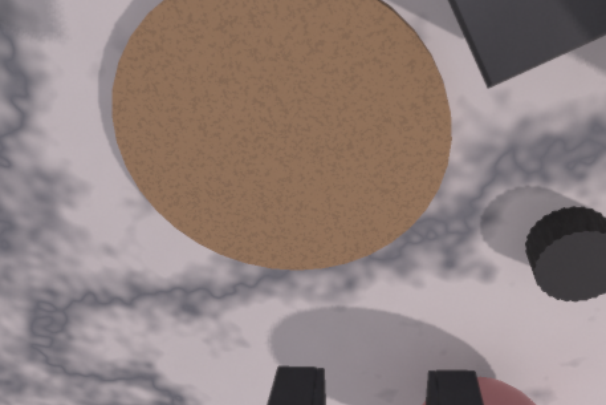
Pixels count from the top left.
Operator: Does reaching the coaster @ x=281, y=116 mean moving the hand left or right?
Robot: left
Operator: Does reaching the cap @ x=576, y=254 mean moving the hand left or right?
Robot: right
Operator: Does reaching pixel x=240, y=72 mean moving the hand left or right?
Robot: left
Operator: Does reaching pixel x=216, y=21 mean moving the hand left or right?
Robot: left
